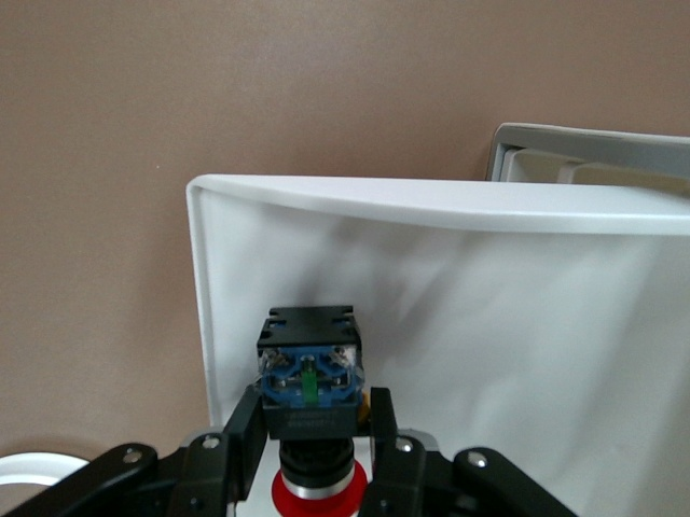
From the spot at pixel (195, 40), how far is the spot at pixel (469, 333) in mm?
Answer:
233 millimetres.
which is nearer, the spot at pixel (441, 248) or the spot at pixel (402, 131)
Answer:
The spot at pixel (441, 248).
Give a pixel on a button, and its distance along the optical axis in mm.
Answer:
(308, 372), 142 millimetres
